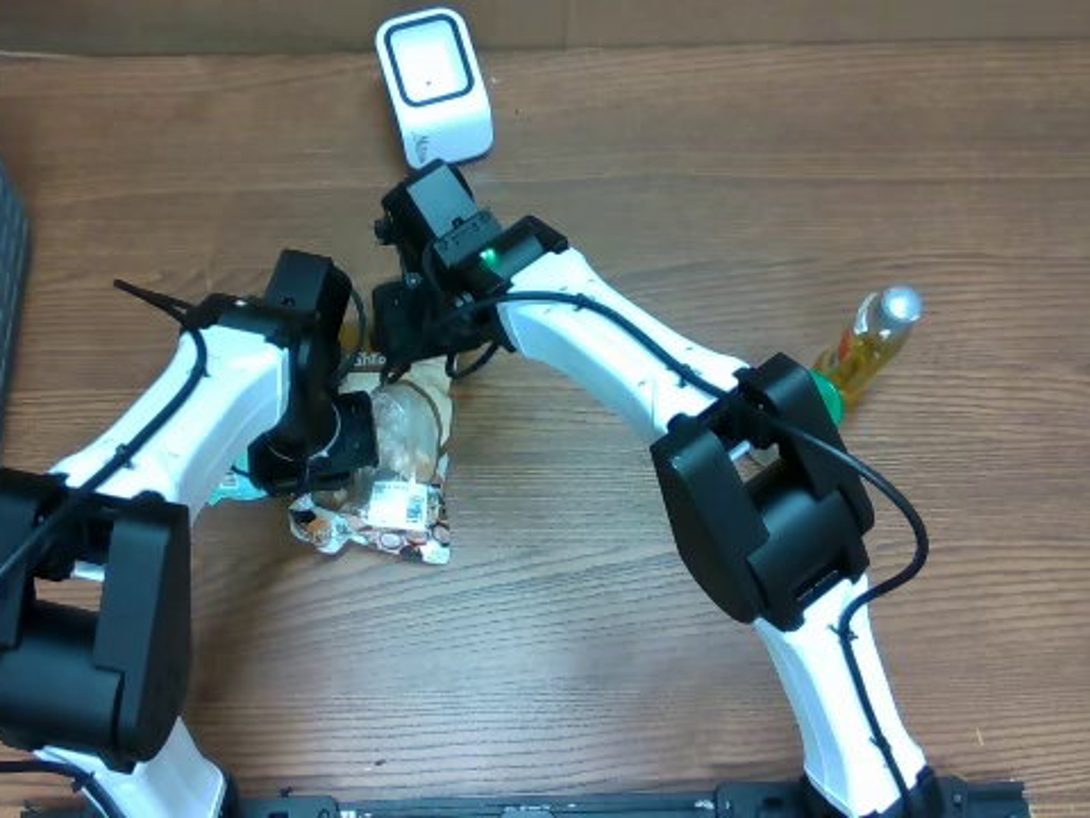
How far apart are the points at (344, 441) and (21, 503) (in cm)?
36.3
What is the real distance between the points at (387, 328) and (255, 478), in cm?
15.8
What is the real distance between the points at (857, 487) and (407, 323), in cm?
40.2
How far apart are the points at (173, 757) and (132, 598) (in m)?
0.185
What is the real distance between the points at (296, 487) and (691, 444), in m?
0.382
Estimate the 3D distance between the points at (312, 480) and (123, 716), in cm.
35.6
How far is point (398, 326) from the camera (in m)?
0.839
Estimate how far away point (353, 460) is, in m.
0.800
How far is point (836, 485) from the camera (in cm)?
55.2
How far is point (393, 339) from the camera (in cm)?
83.5
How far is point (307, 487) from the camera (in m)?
0.814
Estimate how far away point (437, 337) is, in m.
0.826
